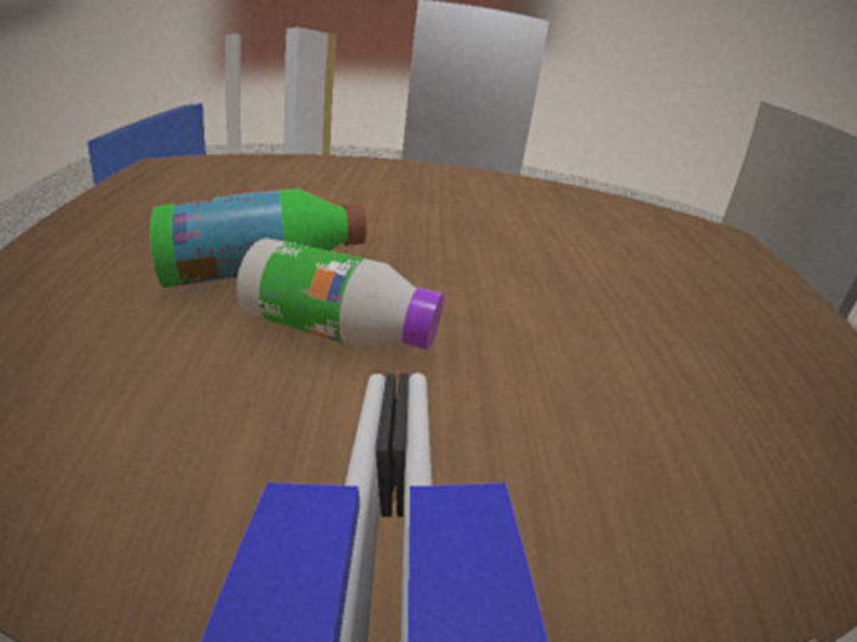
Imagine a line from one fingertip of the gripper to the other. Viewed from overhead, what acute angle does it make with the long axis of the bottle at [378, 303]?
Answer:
18°
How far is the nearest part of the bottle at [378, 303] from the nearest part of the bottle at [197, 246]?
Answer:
0.8 cm
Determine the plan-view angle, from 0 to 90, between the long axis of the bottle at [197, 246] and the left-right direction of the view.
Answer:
21°
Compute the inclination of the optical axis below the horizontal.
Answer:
35°
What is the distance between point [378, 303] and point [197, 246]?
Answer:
12.8 cm
